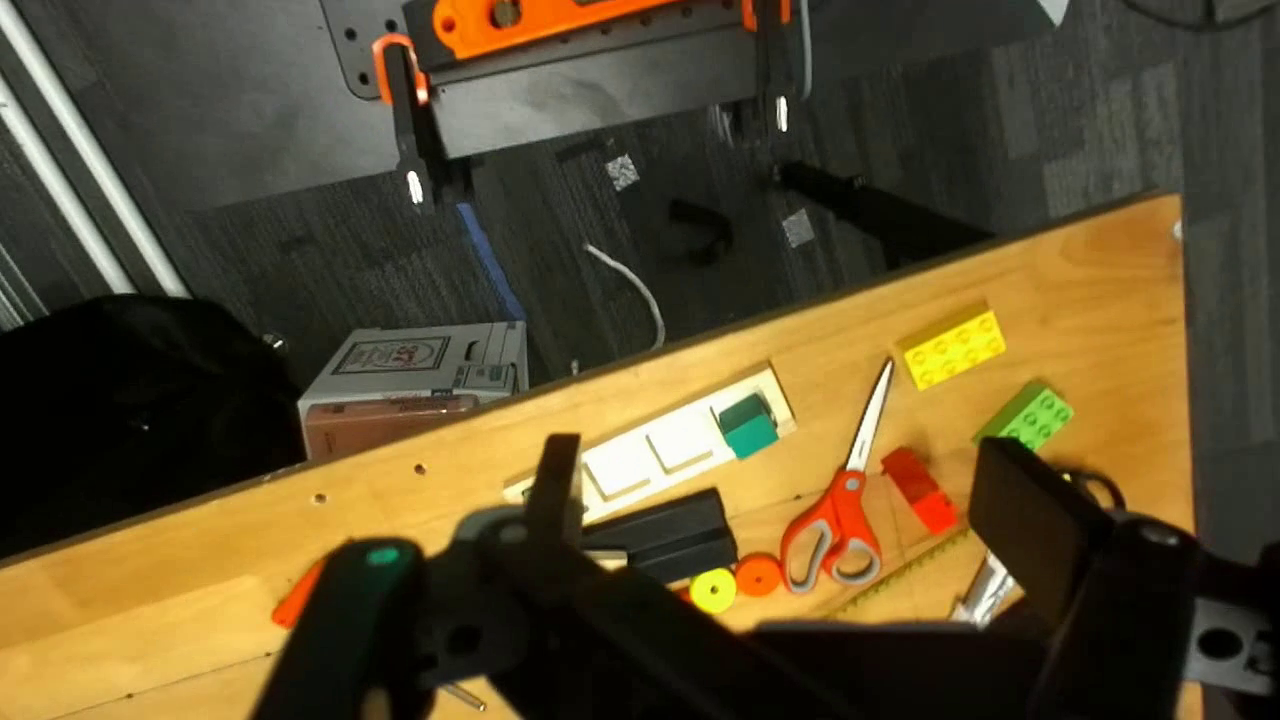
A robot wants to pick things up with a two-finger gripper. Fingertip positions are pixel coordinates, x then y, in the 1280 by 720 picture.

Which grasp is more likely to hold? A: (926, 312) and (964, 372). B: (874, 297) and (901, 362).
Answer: A

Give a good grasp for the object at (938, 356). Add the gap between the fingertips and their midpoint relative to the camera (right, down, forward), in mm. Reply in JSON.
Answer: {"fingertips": [[892, 374], [1005, 324]], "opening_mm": 82, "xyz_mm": [213, -11, 513]}

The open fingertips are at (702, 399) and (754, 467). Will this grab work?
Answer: Yes

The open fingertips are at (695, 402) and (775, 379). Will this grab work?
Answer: No

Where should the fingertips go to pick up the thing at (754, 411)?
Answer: [[711, 441], [781, 404]]

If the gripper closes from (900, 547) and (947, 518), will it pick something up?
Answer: No

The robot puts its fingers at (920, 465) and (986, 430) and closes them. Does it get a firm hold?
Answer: No

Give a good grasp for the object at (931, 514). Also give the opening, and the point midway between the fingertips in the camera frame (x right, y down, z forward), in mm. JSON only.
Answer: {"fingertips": [[896, 508], [947, 471]], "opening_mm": 44, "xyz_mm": [198, 90, 524]}

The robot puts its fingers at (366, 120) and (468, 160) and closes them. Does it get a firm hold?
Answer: Yes

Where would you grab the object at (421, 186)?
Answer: [[385, 138], [442, 127]]

